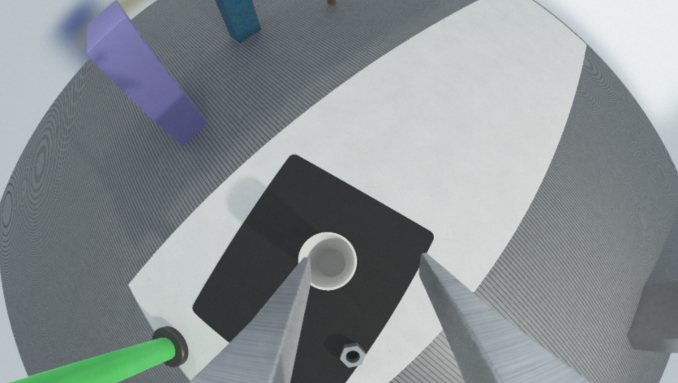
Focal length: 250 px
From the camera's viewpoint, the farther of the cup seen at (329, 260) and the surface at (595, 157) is the surface at (595, 157).
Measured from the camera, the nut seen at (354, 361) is 37 cm away.
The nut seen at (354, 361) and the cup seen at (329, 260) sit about 19 cm from each other.
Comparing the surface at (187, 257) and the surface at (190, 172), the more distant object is the surface at (190, 172).
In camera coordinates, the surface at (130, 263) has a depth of 126 cm.
